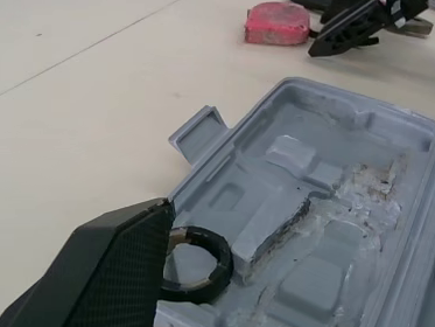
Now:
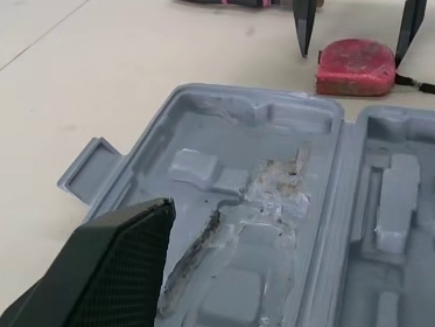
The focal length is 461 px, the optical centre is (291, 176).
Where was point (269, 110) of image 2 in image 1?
[370, 118]
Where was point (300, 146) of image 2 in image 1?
[395, 158]
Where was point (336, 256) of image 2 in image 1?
[422, 267]
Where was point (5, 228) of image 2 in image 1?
[106, 171]
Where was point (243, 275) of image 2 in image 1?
[325, 265]
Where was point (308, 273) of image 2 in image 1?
[392, 278]
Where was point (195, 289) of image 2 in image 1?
[277, 267]
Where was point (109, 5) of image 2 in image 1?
out of view
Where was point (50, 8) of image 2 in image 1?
out of view
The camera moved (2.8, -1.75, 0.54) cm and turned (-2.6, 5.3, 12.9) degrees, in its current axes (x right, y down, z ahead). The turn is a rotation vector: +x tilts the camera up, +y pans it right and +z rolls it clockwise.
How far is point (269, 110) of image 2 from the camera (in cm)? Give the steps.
Match in image 1: (370, 118)
Lens distortion: small
Corrected for the turn = (370, 118) rotated by (2.6, -5.3, -12.9) degrees = (310, 86)
Shift in x = 310 - 269 = 41 px
Pixels from centre = 310 - 291 = 19 px
Depth = (focal length × move right - pixels from centre × move ahead) / shift = (461 × 2.8 - 19 × 0.54) / 41 = (1290.8 - 10.26) / 41 = 1280.54 / 41 = 31.2 cm
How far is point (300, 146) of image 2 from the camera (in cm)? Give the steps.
Match in image 1: (395, 158)
Lens distortion: small
Corrected for the turn = (395, 158) rotated by (2.6, -5.3, -12.9) degrees = (343, 120)
Shift in x = 343 - 300 = 43 px
Pixels from centre = 343 - 291 = 52 px
Depth = (focal length × move right - pixels from centre × move ahead) / shift = (461 × 2.8 - 52 × 0.54) / 43 = (1290.8 - 28.08) / 43 = 1262.72 / 43 = 29.4 cm
